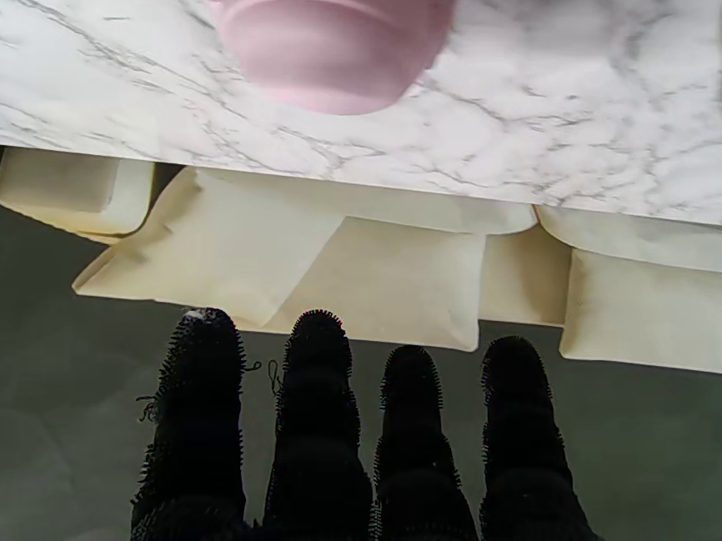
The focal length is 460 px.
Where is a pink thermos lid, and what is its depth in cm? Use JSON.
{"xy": [333, 8], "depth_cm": 11.9}
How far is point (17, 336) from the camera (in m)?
0.44
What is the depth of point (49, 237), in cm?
45.2
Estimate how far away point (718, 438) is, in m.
0.64
